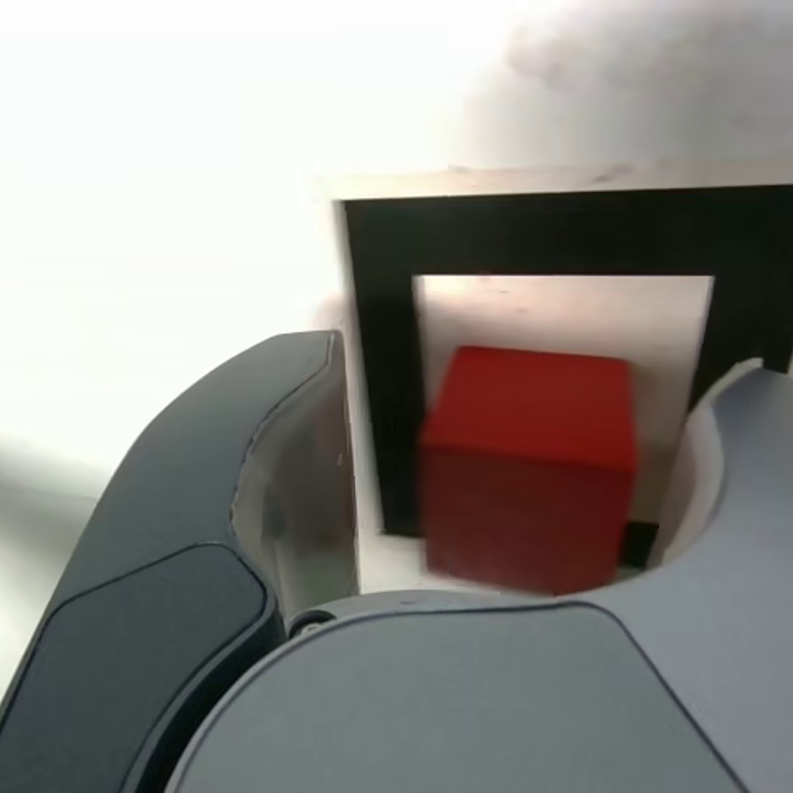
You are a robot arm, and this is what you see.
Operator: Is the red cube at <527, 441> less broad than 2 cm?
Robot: No.
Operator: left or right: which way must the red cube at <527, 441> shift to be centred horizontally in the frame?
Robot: left
